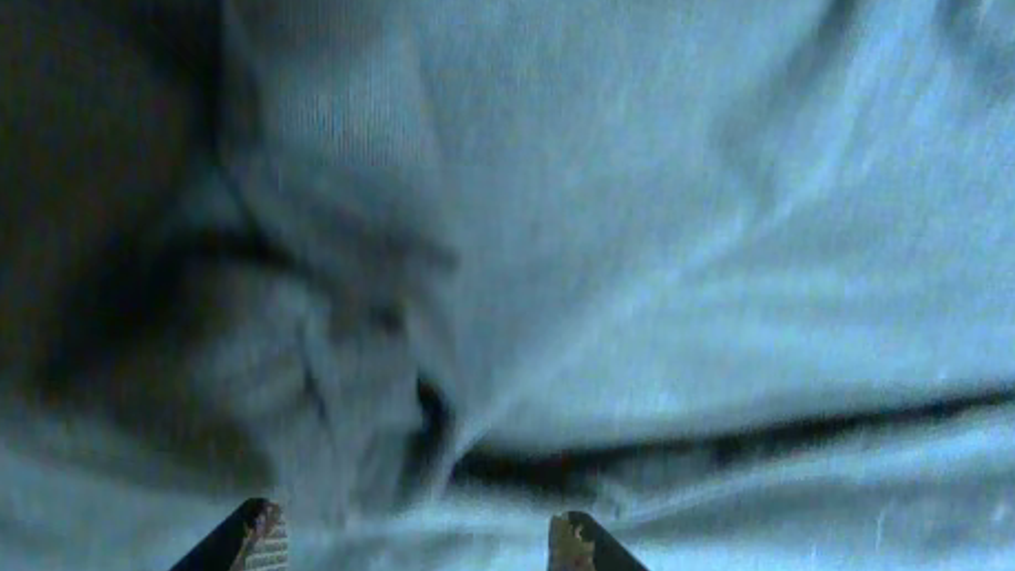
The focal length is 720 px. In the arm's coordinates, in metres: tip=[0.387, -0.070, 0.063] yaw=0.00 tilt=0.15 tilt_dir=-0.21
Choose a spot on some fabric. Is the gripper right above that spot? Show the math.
Fabric: at (392, 204)
Spot straight below the gripper: (372, 289)
Gap right in the image ≈ 0.004 m
Gap up in the image ≈ 0.020 m
Image right, in the arm's axes = (cos(yaw), sin(yaw)) = (cos(0.00), sin(0.00)) = (1.000, 0.000)
Image up, in the arm's axes = (-sin(yaw), cos(yaw)) = (0.000, 1.000)
Move = gap right × image right + gap up × image up = 0.004 × (1.000, 0.000) + 0.020 × (0.000, 1.000) = (0.004, 0.020) m
Goal = tip + move = (0.387, -0.070) + (0.004, 0.020) = (0.391, -0.050) m
Length of the move = √(0.004² + 0.020²) = 0.02040 m
Lined up (within 0.02 m)? 0.02040 ≥ 0.02, so no
